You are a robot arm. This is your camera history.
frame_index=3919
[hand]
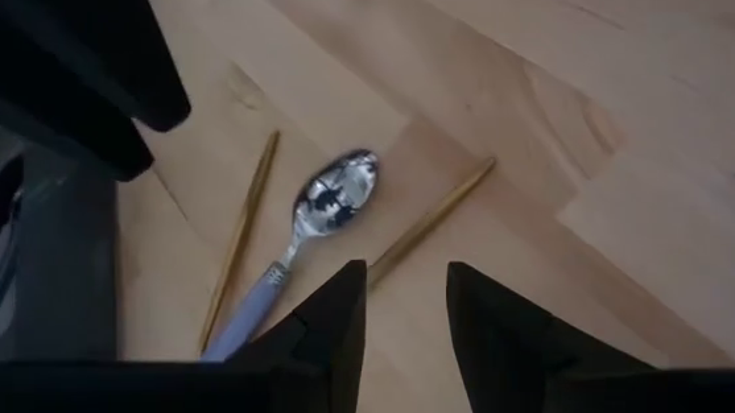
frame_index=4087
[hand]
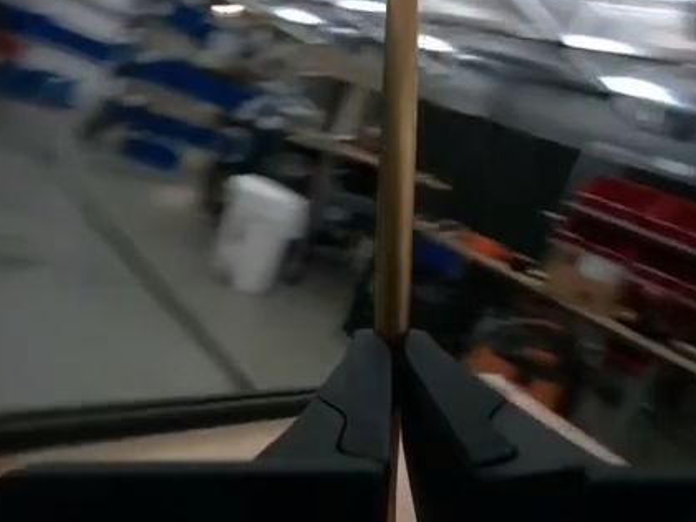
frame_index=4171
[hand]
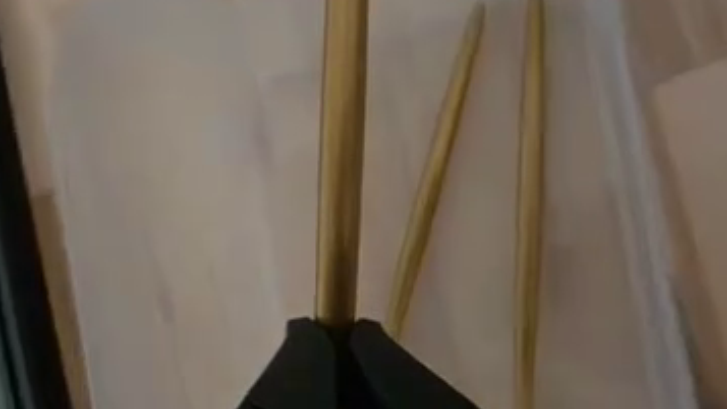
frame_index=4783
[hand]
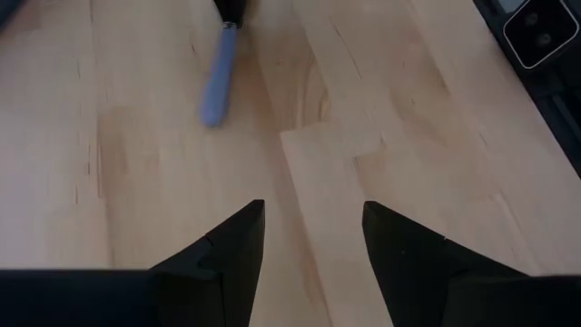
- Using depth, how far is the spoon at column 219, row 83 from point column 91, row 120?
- 107 mm
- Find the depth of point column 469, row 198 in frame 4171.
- 202 mm
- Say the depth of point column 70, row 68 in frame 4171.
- 273 mm
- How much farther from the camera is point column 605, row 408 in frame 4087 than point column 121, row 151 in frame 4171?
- 2364 mm
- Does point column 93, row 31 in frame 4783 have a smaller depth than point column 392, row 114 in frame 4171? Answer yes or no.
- no
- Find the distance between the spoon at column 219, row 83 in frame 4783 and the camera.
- 228 mm
